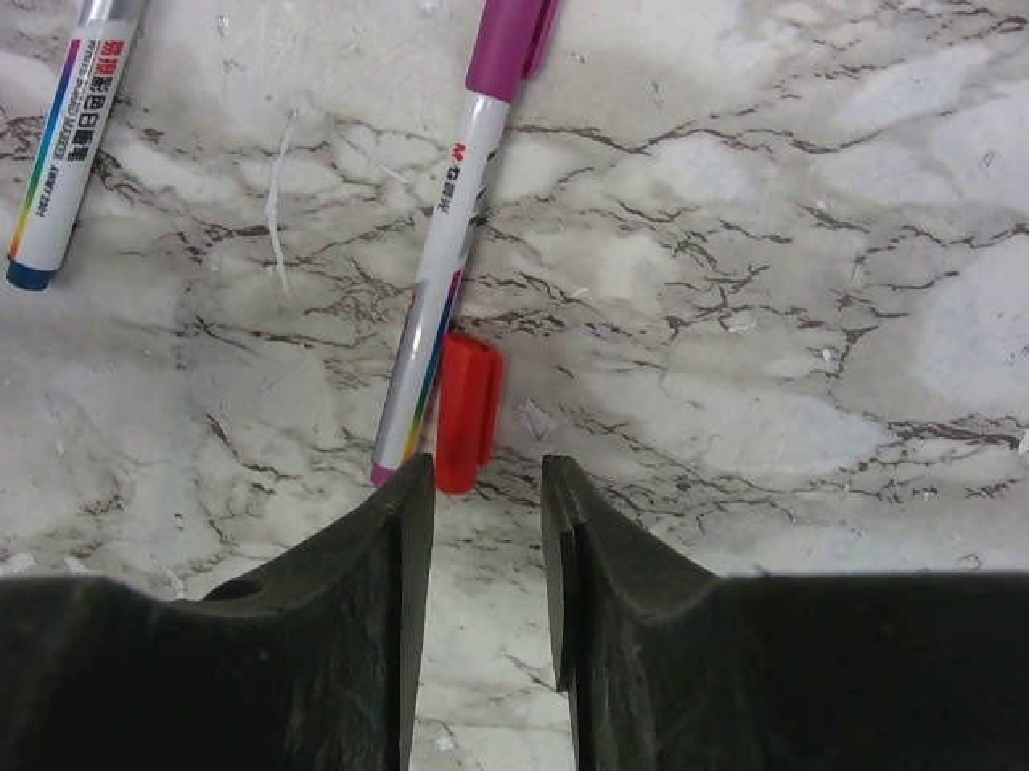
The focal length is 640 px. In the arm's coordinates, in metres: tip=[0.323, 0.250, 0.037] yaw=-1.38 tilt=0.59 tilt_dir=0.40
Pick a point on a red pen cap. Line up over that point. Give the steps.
Red pen cap: pixel (473, 365)
Spot straight below the gripper: (498, 440)
Gap right in the image: about -0.005 m
Gap up in the image: about 0.021 m
Image right, in the arm's axes = (cos(yaw), sin(yaw)) = (cos(-1.38), sin(-1.38)) = (0.190, -0.982)
Image up, in the arm's axes = (-sin(yaw), cos(yaw)) = (0.982, 0.190)
Move = gap right * image right + gap up * image up = -0.005 * (0.190, -0.982) + 0.021 * (0.982, 0.190) = (0.020, 0.009) m
New position = tip + move = (0.323, 0.250) + (0.020, 0.009) = (0.343, 0.259) m
Distance to move = sqrt(0.020^2 + 0.009^2) = 0.022 m
Lined up before the move (within 0.02 m)? 0.022 >= 0.02, so no
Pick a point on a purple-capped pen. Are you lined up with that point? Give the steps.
Purple-capped pen: pixel (516, 28)
Spot straight below the gripper: (498, 440)
Gap right in the image: about 0.006 m
Gap up in the image: about 0.094 m
Image right, in the arm's axes = (cos(yaw), sin(yaw)) = (cos(-1.38), sin(-1.38)) = (0.190, -0.982)
Image up, in the arm's axes = (-sin(yaw), cos(yaw)) = (0.982, 0.190)
Move = gap right * image right + gap up * image up = 0.006 * (0.190, -0.982) + 0.094 * (0.982, 0.190) = (0.093, 0.012) m
New position = tip + move = (0.323, 0.250) + (0.093, 0.012) = (0.416, 0.262) m
Distance to move = sqrt(0.093^2 + 0.012^2) = 0.094 m
Lined up (within 0.02 m)? 0.094 >= 0.02, so no
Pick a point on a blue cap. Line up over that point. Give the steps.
Blue cap: pixel (29, 280)
Spot straight below the gripper: (498, 440)
Gap right in the image: about -0.119 m
Gap up in the image: about 0.041 m
Image right, in the arm's axes = (cos(yaw), sin(yaw)) = (cos(-1.38), sin(-1.38)) = (0.190, -0.982)
Image up, in the arm's axes = (-sin(yaw), cos(yaw)) = (0.982, 0.190)
Move = gap right * image right + gap up * image up = -0.119 * (0.190, -0.982) + 0.041 * (0.982, 0.190) = (0.018, 0.125) m
New position = tip + move = (0.323, 0.250) + (0.018, 0.125) = (0.341, 0.375) m
Distance to move = sqrt(0.018^2 + 0.125^2) = 0.126 m
Lined up before the move (within 0.02 m)? 0.126 >= 0.02, so no
